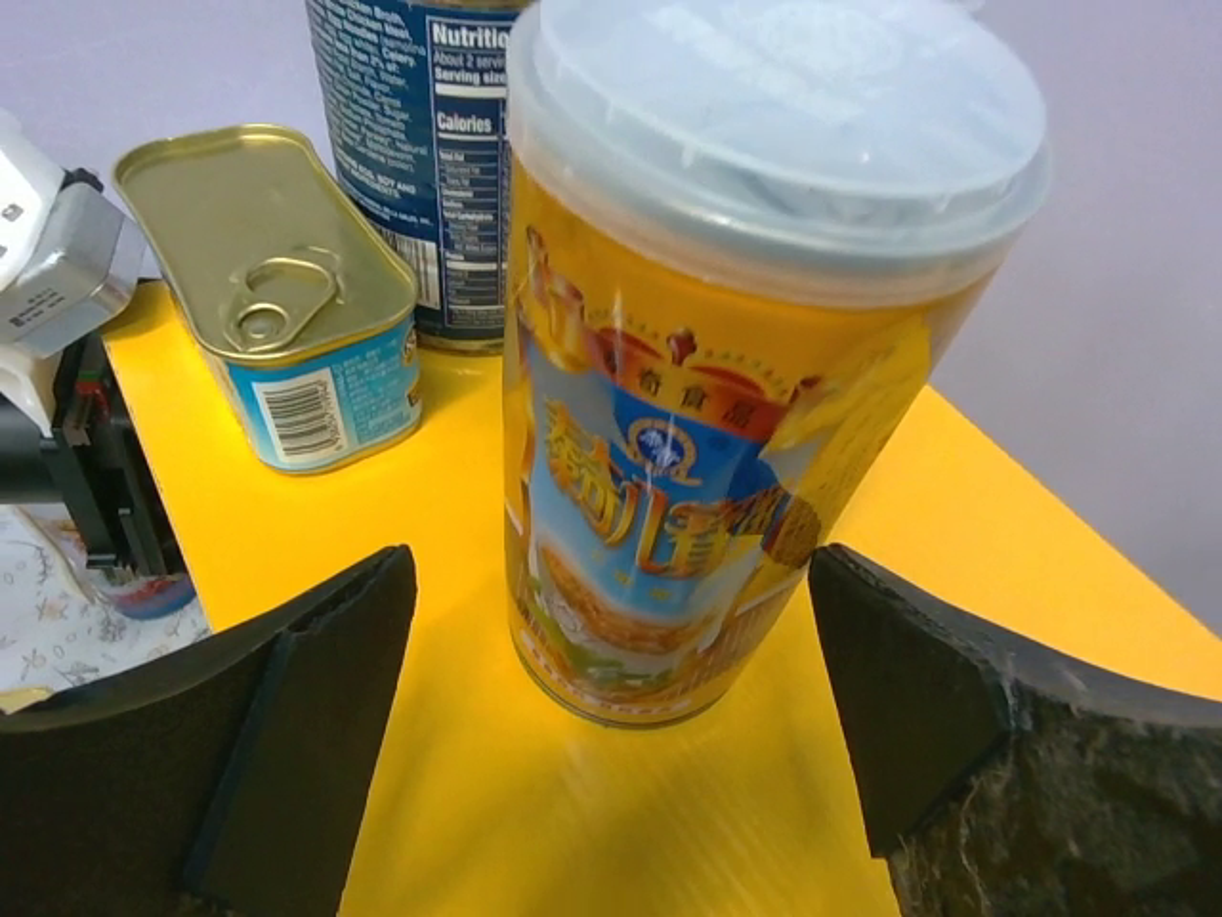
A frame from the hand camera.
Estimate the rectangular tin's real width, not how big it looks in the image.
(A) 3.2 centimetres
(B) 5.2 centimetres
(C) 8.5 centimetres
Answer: B
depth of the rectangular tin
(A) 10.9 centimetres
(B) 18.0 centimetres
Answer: B
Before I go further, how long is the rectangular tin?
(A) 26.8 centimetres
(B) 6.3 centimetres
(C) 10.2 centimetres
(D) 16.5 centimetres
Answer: C
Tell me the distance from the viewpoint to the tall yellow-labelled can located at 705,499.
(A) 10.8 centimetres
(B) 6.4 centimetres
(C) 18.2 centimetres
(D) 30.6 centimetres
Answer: A
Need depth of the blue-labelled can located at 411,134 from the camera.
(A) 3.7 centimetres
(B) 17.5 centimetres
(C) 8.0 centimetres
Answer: B
